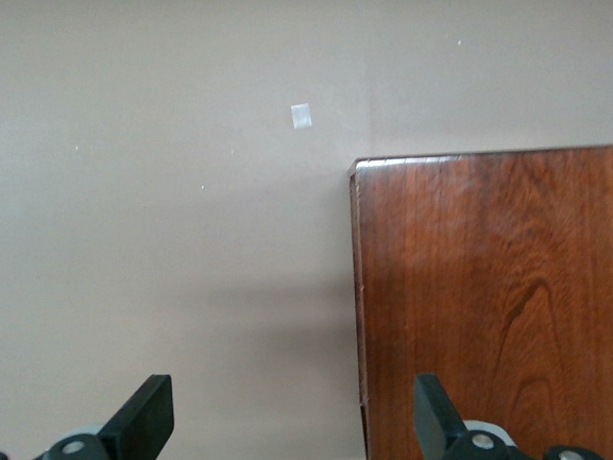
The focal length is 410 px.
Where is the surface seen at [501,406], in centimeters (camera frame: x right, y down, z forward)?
(17.8, 16.0, 36.4)

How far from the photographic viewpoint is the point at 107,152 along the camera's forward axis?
1.892 ft

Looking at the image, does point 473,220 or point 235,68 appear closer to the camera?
point 473,220

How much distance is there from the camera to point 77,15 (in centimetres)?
56.1

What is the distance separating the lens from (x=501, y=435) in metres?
0.14

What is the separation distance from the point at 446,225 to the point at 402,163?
67 millimetres

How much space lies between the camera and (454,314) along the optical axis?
0.36 m

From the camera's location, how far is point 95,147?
1.893ft

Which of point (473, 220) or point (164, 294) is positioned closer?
point (473, 220)

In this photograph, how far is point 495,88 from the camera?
0.54 m

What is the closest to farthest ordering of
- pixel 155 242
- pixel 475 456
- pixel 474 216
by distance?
pixel 475 456 < pixel 474 216 < pixel 155 242

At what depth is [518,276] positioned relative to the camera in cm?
35.3

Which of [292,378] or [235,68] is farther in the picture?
[292,378]

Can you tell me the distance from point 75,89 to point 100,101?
3.7 centimetres

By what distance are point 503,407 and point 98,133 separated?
590 millimetres

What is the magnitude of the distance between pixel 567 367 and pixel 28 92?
2.376 ft

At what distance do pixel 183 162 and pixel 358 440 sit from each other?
1.545 ft

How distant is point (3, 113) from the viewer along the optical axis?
1.905ft

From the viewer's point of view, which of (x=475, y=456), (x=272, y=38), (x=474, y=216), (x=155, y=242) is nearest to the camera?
(x=475, y=456)

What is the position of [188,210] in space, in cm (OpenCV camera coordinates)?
(-16.3, -2.6, 57.8)

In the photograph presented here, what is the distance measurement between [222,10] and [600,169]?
48.2 cm

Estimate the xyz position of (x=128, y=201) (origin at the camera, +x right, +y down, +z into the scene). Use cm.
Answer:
(-24.9, -4.0, 58.2)

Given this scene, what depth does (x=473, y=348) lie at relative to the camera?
0.36 meters
